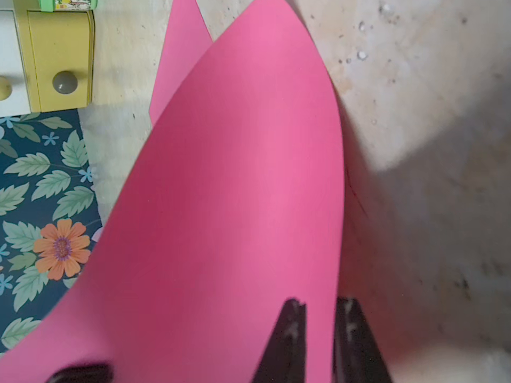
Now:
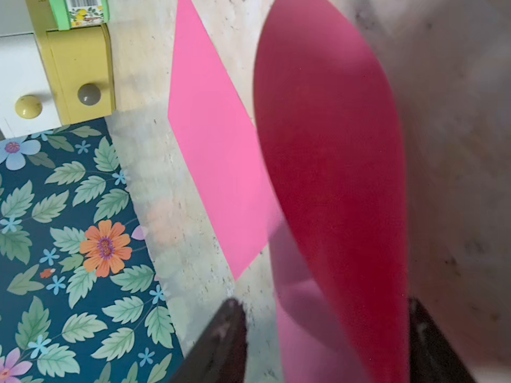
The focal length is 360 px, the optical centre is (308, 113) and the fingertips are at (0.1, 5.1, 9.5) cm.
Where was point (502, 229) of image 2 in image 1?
out of view
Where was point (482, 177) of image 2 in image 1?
out of view
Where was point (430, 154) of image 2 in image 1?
[449, 163]
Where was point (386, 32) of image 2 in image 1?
[412, 27]
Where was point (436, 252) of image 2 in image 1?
[445, 273]
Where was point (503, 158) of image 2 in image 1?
out of view
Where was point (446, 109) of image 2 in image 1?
[475, 113]
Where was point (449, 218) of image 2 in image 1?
[466, 235]
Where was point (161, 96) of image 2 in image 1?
[144, 90]
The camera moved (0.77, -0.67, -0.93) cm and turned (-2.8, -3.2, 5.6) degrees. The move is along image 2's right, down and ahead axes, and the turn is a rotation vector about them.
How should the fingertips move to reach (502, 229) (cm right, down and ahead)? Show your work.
Same point in image 1: out of view, so can't triangulate
Depth by eye ≈ 8.2 cm
Right of the camera = (x − centre x) × depth ÷ focal length = (502 − 308) × 8.2 ÷ 360 = 4.4 cm
Down from the camera = (y − centre y) × depth ÷ focal length = (229 − 113) × 8.2 ÷ 360 = 2.6 cm
From the fingertips = (right, down, depth) − fingertips = (4.4, 2.6, 8.2) − (0.1, 5.1, 9.5) = (4.3, -2.5, -1.3) cm
Is that point where the fingertips would close? no
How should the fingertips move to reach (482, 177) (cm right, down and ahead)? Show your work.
Same point in image 1: out of view, so can't triangulate
Depth by eye ≈ 8.3 cm
Right of the camera = (x − centre x) × depth ÷ focal length = (482 − 308) × 8.3 ÷ 360 = 4.0 cm
Down from the camera = (y − centre y) × depth ÷ focal length = (177 − 113) × 8.3 ÷ 360 = 1.5 cm
From the fingertips = (right, down, depth) − fingertips = (4.0, 1.5, 8.3) − (0.1, 5.1, 9.5) = (3.9, -3.6, -1.2) cm
Is that point where the fingertips would close? no
